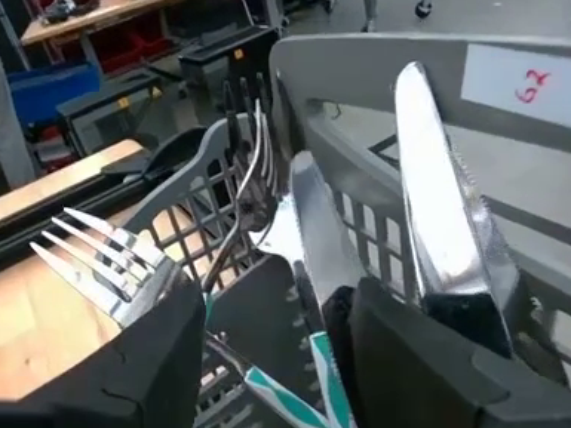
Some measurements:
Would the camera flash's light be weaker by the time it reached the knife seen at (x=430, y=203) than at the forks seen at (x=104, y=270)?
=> no
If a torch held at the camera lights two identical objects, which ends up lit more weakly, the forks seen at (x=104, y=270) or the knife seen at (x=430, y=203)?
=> the forks
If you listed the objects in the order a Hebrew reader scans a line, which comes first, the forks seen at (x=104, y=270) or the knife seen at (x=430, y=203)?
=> the knife
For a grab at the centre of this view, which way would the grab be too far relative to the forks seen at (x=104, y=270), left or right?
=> right
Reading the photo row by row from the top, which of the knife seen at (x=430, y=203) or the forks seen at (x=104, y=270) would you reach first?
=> the knife
